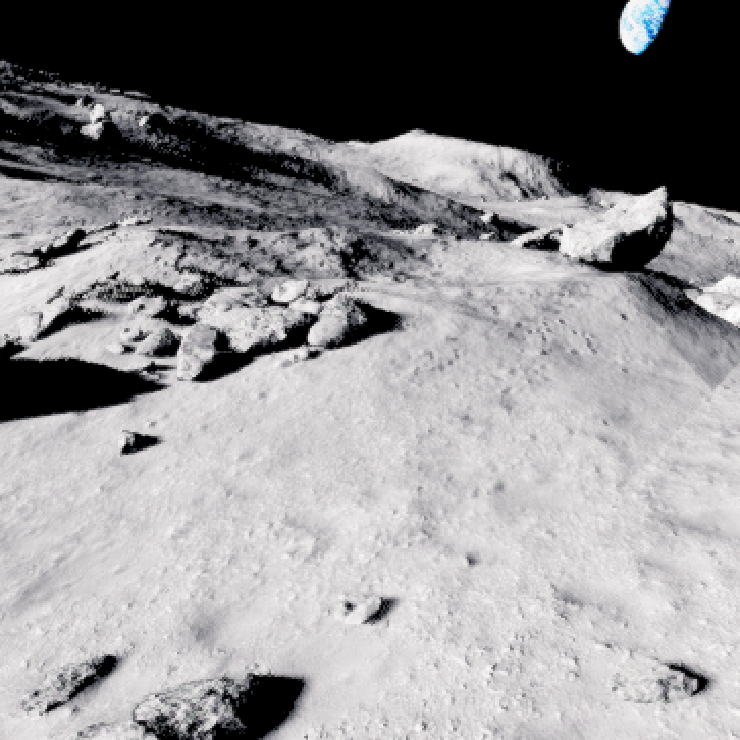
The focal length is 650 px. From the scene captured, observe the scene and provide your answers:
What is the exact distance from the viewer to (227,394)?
14.3 m

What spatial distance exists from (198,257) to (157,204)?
2577 centimetres

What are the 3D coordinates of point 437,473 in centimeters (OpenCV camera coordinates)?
(109, 165, 1009)

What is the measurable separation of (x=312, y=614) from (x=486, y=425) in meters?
5.52

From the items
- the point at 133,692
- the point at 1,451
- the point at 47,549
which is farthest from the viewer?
the point at 1,451

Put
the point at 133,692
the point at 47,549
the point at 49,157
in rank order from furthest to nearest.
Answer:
1. the point at 49,157
2. the point at 47,549
3. the point at 133,692

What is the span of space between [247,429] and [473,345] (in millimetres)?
5783

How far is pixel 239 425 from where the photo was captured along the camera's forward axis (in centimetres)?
1282

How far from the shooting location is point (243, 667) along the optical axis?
21.6 feet

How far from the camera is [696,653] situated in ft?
17.8

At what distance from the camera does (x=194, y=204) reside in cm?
4965

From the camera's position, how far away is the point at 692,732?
15.1 ft

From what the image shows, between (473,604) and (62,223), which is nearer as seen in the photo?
(473,604)

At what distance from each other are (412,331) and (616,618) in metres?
10.8

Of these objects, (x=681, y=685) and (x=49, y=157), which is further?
(x=49, y=157)

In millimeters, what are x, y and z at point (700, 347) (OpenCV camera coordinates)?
(8380, -576, 15513)

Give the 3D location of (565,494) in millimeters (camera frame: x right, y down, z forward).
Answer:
(2870, 1824, 9075)

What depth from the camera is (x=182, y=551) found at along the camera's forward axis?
30.0 feet

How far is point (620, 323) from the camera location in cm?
1630

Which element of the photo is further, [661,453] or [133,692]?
[661,453]

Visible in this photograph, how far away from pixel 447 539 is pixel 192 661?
3.22 m

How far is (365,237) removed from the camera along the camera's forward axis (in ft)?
104

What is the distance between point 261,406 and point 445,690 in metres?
8.59
